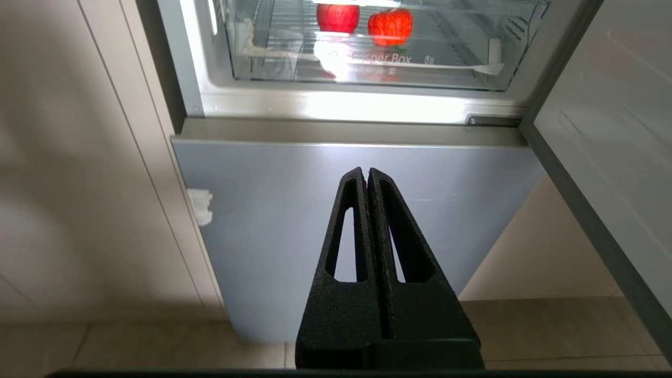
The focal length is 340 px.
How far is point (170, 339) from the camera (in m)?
1.056
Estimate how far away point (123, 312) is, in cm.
103.0
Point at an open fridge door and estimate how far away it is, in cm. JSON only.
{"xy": [604, 157], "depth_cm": 41.0}
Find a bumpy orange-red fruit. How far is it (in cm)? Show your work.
Position in the image: (389, 25)
Edges: (368, 27), (412, 27)
Apparent size = 412 - 368 = 44 px
Physical size ≈ 7.5 cm
Distance = focal length · physical size / apparent size = 340 · 7.5 / 44 = 58.0 cm
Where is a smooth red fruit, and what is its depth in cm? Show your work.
Position in the image: (337, 17)
Edges: (317, 18), (358, 19)
Apparent size = √((358 - 317)² + (19 - 18)²) = 41 px
Physical size ≈ 7.0 cm
Distance = focal length · physical size / apparent size = 340 · 7.0 / 41 = 58.0 cm
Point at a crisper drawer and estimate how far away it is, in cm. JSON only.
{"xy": [378, 65], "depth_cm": 55.6}
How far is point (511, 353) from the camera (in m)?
1.074
